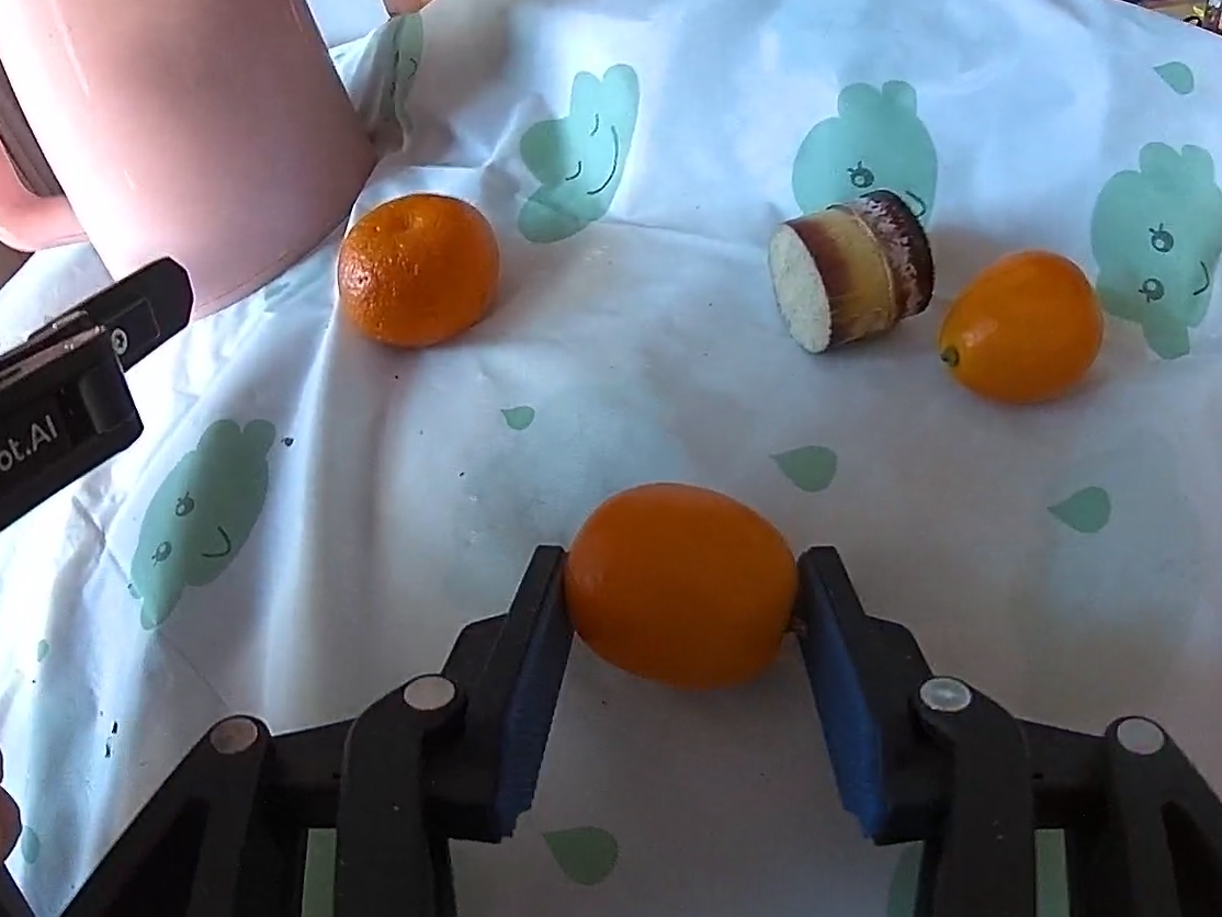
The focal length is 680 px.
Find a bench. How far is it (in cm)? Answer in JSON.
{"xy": [1002, 97], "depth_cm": 17.1}
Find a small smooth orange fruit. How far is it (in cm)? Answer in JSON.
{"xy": [679, 585], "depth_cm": 10.1}
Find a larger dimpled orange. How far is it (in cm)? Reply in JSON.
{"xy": [419, 284], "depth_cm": 16.6}
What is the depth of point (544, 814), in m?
0.102
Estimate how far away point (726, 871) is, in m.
0.092
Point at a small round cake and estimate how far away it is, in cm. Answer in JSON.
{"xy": [849, 284], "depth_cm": 14.5}
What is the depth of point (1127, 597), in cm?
11.0
